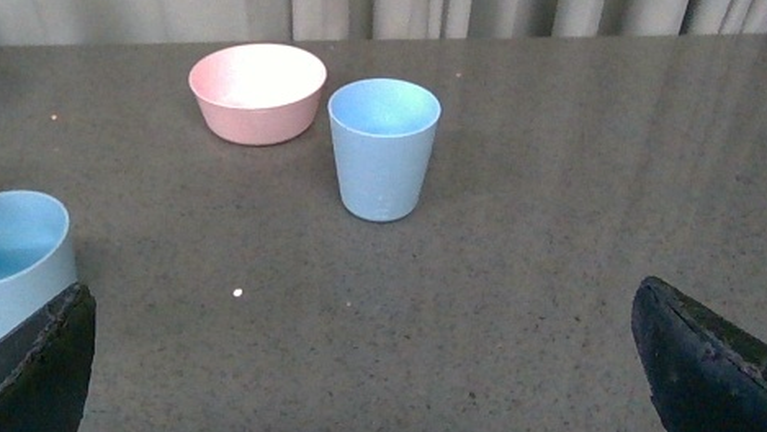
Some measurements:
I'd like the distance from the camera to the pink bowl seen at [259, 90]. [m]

Estimated at 0.630 meters.

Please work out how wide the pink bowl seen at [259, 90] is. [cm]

Maybe 11.2 centimeters.

